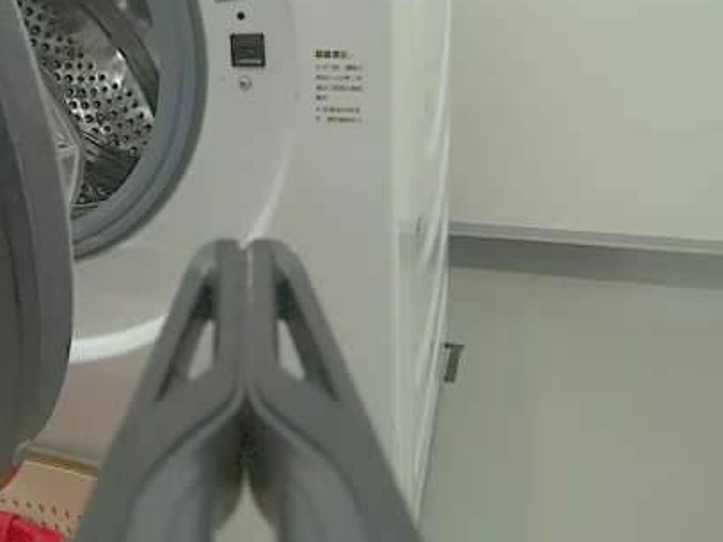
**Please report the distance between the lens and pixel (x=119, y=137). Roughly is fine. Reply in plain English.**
I'd say 22 inches.

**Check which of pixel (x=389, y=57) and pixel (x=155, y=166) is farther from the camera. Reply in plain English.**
The more distant is pixel (x=155, y=166).

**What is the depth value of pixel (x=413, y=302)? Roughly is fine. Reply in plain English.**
I'd say 24 inches.

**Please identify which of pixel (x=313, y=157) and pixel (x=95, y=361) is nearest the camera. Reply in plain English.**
Looks like pixel (x=313, y=157).

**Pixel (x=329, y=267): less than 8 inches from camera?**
no

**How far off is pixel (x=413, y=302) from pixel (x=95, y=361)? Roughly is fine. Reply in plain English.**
It's about 9 inches.

